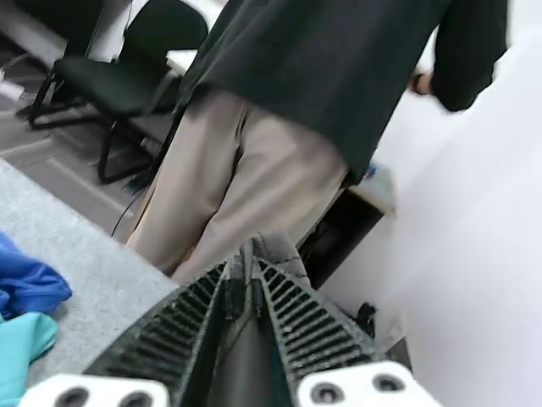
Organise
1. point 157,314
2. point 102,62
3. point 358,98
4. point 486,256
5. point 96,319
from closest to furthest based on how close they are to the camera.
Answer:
point 157,314 < point 96,319 < point 358,98 < point 486,256 < point 102,62

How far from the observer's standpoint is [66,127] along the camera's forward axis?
6.642 feet

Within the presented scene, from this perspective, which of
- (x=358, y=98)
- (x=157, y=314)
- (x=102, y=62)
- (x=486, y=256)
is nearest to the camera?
(x=157, y=314)

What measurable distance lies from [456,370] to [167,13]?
5.823ft

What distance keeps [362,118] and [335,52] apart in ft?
0.356

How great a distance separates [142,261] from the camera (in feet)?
2.142

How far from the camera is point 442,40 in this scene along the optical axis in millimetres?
676

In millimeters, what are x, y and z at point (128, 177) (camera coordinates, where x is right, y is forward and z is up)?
(-659, 1914, 105)

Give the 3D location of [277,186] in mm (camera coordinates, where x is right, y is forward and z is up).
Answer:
(28, 656, 22)

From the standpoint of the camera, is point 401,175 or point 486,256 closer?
point 486,256

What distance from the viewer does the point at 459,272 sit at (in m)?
1.235

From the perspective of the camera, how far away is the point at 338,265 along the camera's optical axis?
148.1 cm

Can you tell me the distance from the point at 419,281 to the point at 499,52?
2.903 ft

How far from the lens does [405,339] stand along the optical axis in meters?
1.341

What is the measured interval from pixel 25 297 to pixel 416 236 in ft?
4.066

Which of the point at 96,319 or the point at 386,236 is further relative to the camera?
the point at 386,236

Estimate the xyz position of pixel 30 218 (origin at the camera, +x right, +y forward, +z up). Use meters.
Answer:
(-0.367, 0.616, -0.031)

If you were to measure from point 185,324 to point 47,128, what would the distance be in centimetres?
214.4

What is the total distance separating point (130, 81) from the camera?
1.802 m

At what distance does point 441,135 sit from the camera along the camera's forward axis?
133.6 cm

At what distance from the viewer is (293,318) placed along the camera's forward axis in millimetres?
96

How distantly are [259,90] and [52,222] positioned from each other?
39.7 cm

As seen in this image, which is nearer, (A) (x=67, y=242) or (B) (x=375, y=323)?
(A) (x=67, y=242)
